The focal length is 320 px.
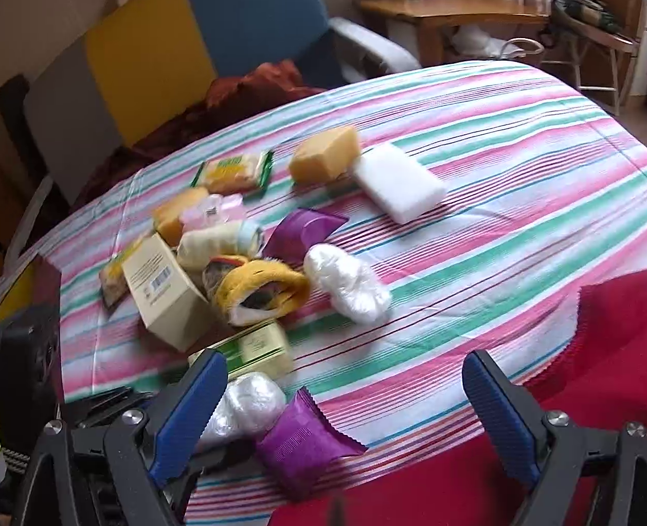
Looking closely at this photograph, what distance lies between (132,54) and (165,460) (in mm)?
1076

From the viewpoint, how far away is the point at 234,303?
0.692 feet

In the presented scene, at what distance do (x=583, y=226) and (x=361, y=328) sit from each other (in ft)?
0.765

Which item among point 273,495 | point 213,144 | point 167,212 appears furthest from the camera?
point 213,144

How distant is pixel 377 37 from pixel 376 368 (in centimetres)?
75.0

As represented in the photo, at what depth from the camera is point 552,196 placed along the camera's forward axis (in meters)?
0.254

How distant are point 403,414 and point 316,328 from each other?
0.093 meters

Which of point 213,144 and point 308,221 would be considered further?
point 213,144

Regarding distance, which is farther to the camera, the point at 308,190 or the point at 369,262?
the point at 308,190

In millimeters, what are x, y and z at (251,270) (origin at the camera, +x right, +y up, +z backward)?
(-53, -5, -228)

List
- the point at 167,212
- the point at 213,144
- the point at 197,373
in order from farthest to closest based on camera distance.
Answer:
the point at 213,144
the point at 167,212
the point at 197,373

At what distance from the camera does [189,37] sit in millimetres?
700

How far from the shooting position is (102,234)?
39.7cm

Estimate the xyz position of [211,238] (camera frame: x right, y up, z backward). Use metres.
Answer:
(-0.096, 0.021, -0.258)

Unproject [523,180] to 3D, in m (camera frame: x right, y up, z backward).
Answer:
(0.204, 0.085, -0.270)

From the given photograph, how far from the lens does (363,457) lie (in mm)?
175

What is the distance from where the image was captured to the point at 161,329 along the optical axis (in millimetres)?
224

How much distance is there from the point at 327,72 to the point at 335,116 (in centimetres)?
59.1

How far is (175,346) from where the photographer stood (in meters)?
0.242

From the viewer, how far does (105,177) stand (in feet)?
2.118

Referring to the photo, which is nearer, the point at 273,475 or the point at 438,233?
the point at 273,475

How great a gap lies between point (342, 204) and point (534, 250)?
187mm

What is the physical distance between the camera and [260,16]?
710 millimetres
